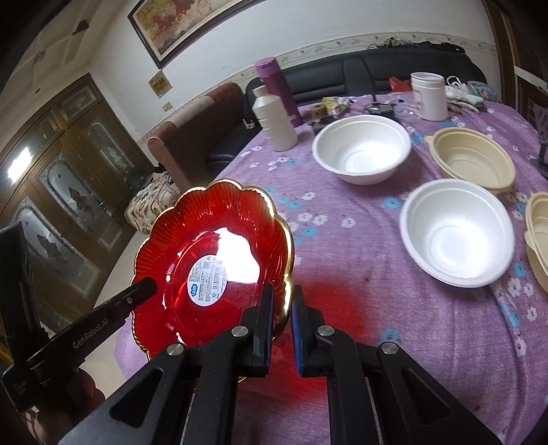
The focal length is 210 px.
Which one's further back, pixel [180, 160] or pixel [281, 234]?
Pixel [180, 160].
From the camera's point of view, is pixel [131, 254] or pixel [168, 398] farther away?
Pixel [131, 254].
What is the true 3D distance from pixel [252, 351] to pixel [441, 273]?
About 16.2 centimeters.
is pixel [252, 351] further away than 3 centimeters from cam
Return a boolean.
True
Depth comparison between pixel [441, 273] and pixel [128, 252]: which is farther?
Pixel [128, 252].
